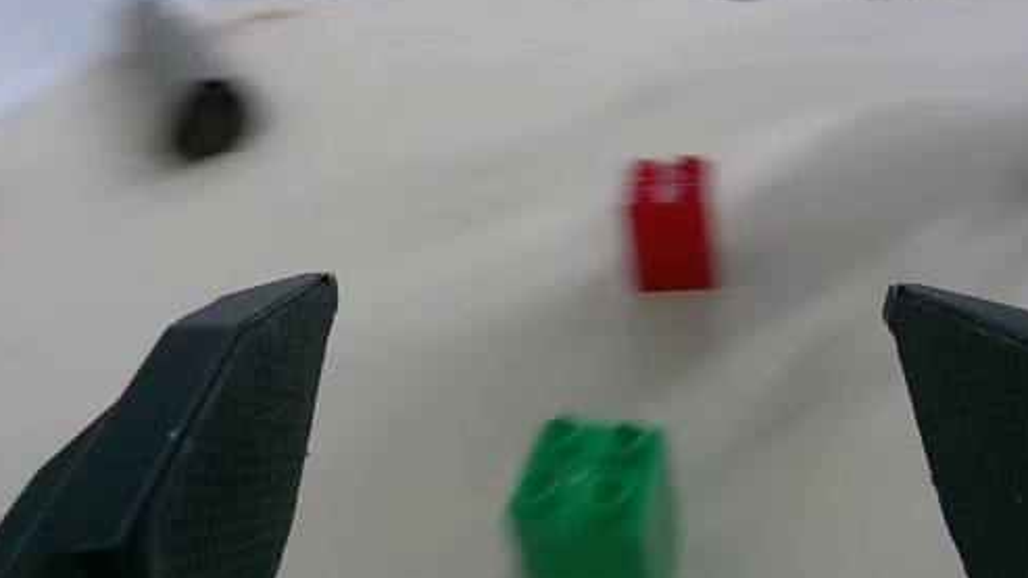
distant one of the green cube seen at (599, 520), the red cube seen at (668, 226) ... the red cube
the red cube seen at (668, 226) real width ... 3.0 cm
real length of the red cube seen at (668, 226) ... 5.2 cm
